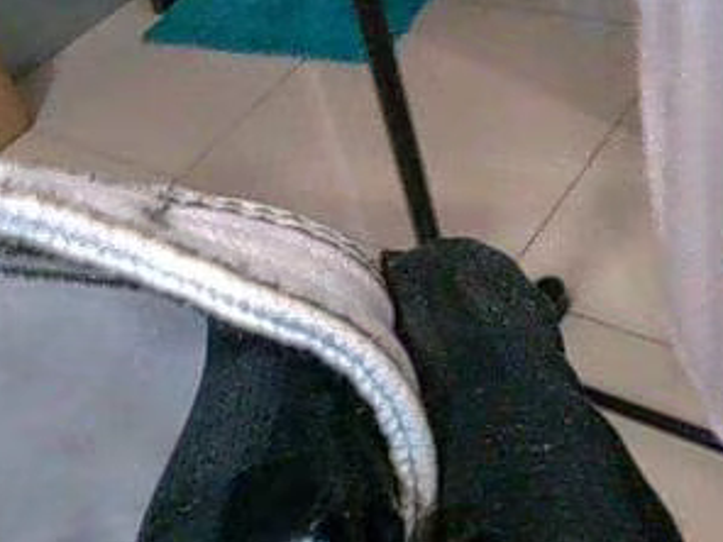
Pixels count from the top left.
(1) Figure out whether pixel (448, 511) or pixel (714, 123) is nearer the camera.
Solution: Pixel (448, 511)
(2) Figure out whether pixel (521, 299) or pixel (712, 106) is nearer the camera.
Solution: Pixel (521, 299)
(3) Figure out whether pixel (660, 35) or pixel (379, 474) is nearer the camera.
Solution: Pixel (379, 474)
